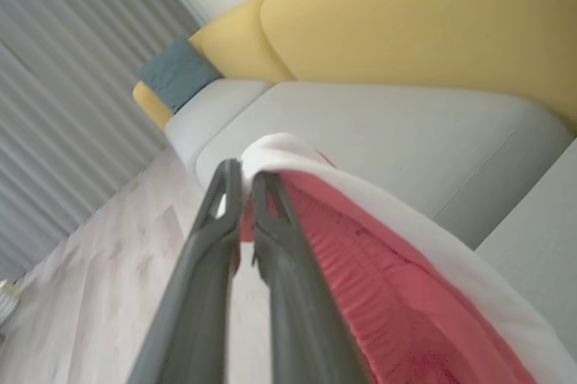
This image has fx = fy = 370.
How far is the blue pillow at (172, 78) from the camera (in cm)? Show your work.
Real size ≈ 42.4 cm
Opposite edges: (155, 92), (201, 56)
Apparent size = √((201 - 155)² + (92 - 56)²) = 58 px
Distance = focal length · real size / apparent size = 370 · 42.4 / 58 = 270.5 cm
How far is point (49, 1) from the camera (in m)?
3.20
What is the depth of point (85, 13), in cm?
330.0
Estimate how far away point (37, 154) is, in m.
3.32
